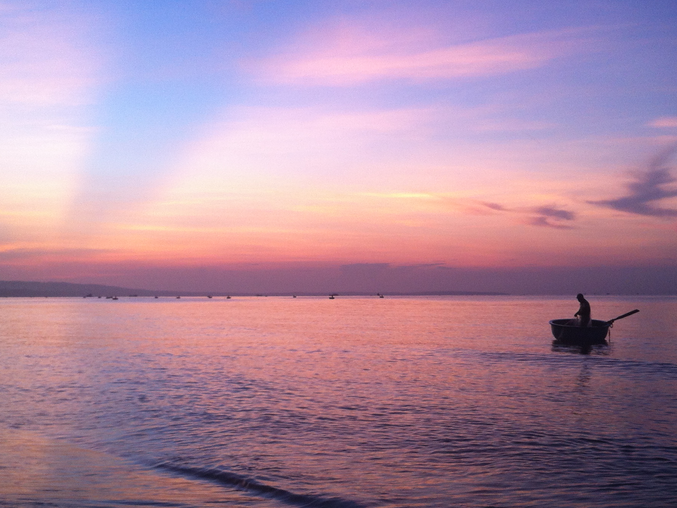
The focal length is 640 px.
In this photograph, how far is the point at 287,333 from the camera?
2254 inches

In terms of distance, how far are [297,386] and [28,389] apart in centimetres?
935

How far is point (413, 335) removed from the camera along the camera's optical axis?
5473cm

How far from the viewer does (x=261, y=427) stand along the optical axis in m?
15.3

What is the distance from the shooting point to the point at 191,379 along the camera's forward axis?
2466 cm

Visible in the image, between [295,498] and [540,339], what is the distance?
42.7 meters

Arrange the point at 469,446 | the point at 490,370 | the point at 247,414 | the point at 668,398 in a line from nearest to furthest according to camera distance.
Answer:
the point at 469,446
the point at 247,414
the point at 668,398
the point at 490,370

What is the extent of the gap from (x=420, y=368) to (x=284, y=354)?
9970 millimetres

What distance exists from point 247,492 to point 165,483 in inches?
59.0

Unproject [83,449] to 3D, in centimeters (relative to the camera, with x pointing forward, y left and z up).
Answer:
(1285, 528, -405)

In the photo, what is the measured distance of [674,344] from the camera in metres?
42.2

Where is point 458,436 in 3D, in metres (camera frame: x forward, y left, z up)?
(14.26, -2.70, -4.15)

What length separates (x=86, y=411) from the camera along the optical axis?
17620 mm

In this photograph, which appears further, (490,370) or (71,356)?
(71,356)

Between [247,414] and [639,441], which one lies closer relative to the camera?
[639,441]

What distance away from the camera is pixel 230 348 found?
40.5 m

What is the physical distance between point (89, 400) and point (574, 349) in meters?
30.1

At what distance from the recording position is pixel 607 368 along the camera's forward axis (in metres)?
29.4

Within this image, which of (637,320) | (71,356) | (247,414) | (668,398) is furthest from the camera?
(637,320)

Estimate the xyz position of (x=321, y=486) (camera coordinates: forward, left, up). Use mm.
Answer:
(10233, 283, -3814)

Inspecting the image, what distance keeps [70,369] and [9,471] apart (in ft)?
60.6

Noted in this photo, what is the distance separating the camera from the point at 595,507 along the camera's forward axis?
30.2ft
